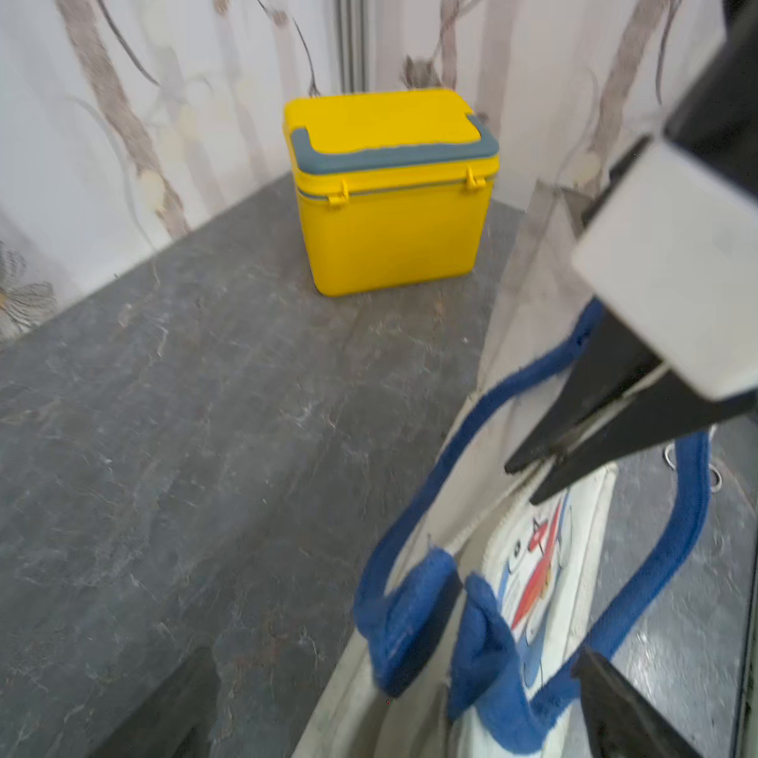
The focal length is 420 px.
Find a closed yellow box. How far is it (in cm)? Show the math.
Location: (386, 191)
Endpoints: (297, 201), (500, 166)
Size in the image = √((500 - 297)² + (201 - 166)²) = 206 px
Physical size ≈ 19.4 cm
Depth = focal length × physical size / size in the image = 420 × 19.4 / 206 = 39.6 cm
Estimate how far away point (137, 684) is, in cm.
27.3
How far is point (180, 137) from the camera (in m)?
0.51
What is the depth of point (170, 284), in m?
0.45
